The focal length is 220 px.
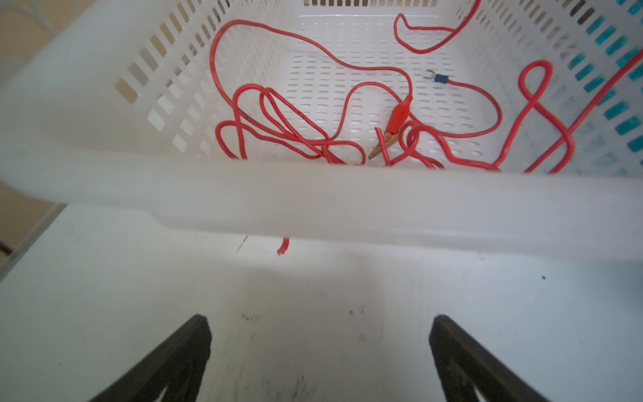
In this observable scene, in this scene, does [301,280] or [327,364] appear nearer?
[327,364]

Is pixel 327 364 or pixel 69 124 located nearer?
pixel 69 124

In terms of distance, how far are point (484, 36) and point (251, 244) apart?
0.269 meters

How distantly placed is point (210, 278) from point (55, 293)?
0.097 meters

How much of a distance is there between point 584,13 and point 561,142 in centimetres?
7.4

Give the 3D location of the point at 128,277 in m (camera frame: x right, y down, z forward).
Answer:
(-0.124, 0.046, 0.144)

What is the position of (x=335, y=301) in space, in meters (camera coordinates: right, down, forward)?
(0.009, 0.056, 0.134)

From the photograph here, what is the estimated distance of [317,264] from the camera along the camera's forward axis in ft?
0.475

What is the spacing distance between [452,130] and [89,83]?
0.223 meters

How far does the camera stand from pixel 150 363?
67 mm

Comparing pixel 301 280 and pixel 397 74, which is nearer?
pixel 301 280

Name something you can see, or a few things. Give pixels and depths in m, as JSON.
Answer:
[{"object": "red alligator clip", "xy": [400, 113], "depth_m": 0.190}]

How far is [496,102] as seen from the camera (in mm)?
184

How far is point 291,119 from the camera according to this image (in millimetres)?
203

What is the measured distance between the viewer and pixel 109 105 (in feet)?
0.268

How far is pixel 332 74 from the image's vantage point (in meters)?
0.234

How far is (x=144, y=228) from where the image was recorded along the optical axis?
6.32 inches

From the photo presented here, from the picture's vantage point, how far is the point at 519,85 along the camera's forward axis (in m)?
0.166
